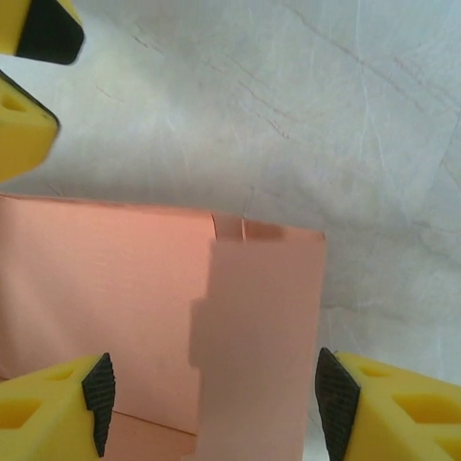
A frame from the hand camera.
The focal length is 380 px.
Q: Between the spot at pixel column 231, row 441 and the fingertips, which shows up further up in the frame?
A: the fingertips
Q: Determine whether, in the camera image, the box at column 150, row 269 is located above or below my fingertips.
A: above
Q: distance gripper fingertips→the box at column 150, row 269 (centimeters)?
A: 7.2 centimeters
